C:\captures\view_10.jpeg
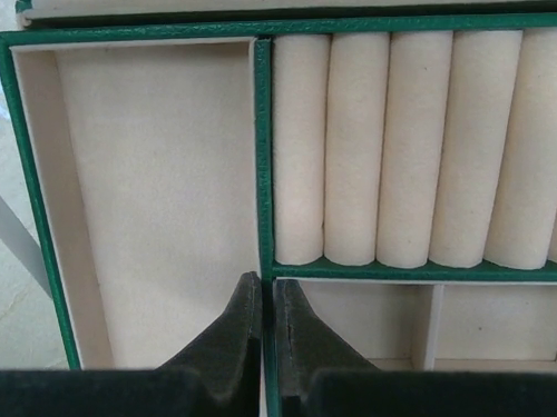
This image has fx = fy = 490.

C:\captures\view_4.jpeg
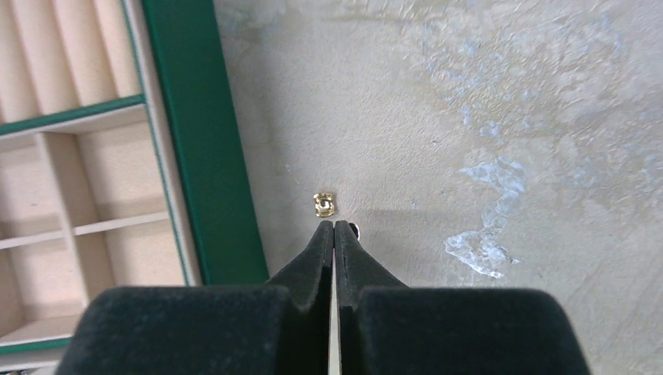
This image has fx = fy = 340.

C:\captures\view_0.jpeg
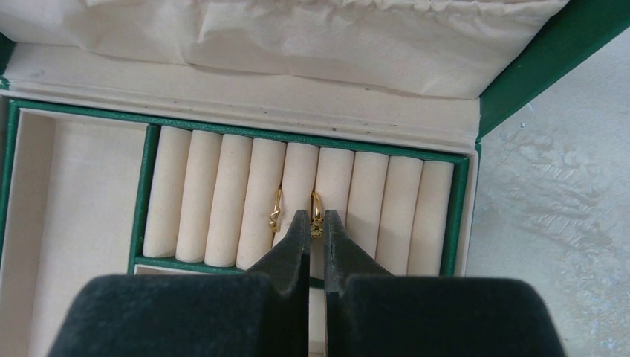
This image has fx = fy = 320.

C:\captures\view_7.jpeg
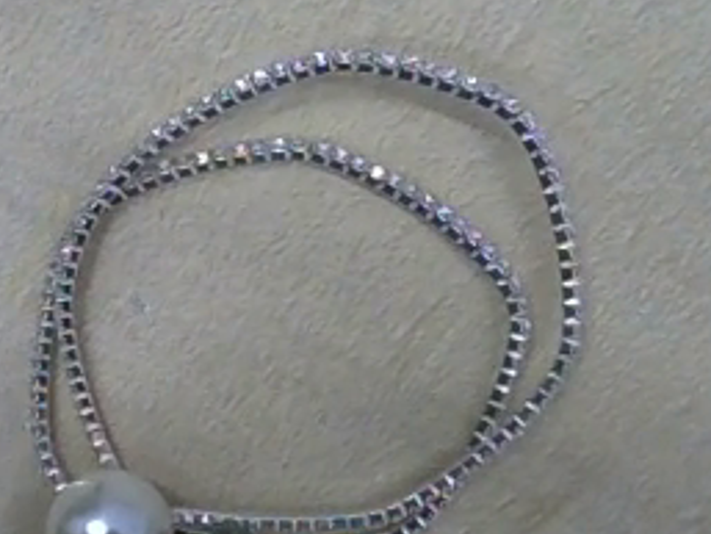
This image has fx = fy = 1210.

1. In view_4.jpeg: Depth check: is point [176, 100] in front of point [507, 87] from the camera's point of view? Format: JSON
{"value": true}
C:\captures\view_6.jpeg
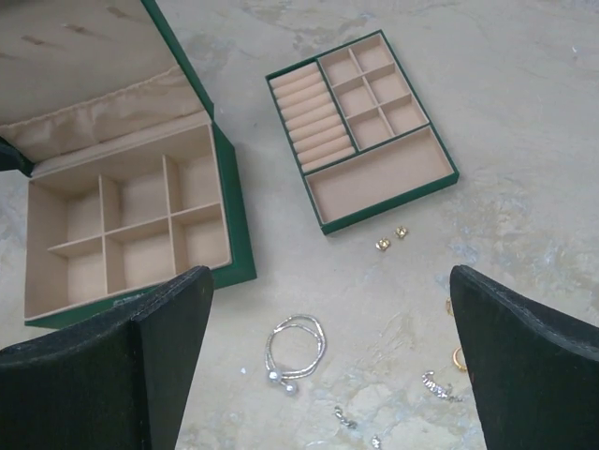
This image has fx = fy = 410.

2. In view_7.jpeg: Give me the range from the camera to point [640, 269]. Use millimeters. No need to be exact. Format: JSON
{"value_mm": 144}
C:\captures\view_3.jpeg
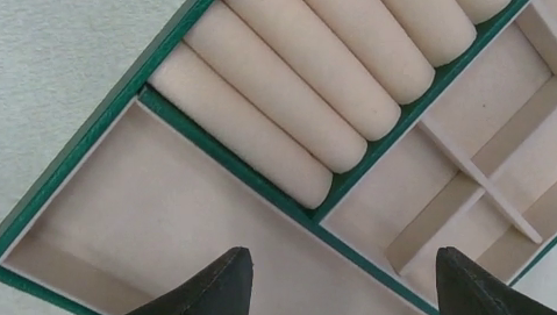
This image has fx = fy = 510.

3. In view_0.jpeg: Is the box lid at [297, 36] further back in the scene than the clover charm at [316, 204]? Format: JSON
{"value": false}
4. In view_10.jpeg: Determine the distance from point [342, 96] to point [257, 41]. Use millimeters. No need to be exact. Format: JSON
{"value_mm": 26}
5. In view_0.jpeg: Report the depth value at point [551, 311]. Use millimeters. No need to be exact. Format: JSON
{"value_mm": 204}
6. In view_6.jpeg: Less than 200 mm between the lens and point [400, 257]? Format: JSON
{"value": false}
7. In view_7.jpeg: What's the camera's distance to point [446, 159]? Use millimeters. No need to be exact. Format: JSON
{"value_mm": 141}
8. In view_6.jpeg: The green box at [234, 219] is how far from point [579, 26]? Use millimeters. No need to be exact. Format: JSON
{"value_mm": 461}
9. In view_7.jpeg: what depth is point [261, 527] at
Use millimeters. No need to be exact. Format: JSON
{"value_mm": 152}
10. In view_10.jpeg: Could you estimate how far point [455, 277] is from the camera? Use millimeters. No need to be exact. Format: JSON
{"value_mm": 143}
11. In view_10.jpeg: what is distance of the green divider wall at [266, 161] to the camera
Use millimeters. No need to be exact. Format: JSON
{"value_mm": 133}
